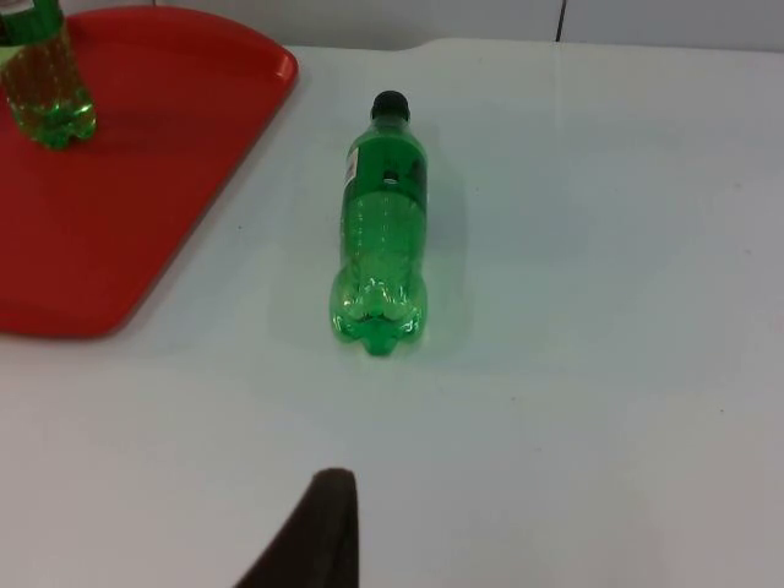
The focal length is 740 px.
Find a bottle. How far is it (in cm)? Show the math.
Location: (380, 294)
Endpoints: (341, 222), (425, 223)
Span in the image = sqrt((425 - 341)^2 + (223 - 222)^2) = 84 px
Real span: about 5.6 cm
Depth = focal length * real span / span in the image = 740 * 5.6 / 84 = 49.3 cm
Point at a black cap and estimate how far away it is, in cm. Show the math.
Location: (390, 103)
Endpoints: (374, 104), (408, 106)
Span in the image = sqrt((408 - 374)^2 + (106 - 104)^2) = 34 px
Real span: about 2.7 cm
Depth = focal length * real span / span in the image = 740 * 2.7 / 34 = 58.8 cm
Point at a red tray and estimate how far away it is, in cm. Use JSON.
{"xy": [189, 85], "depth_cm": 67.8}
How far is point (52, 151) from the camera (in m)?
0.618
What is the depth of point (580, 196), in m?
0.581
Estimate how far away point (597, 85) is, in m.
0.677
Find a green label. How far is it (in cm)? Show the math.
Location: (385, 164)
Endpoints: (348, 167), (425, 176)
Span in the image = sqrt((425 - 348)^2 + (176 - 167)^2) = 78 px
Real span: about 5.4 cm
Depth = focal length * real span / span in the image = 740 * 5.4 / 78 = 51.2 cm
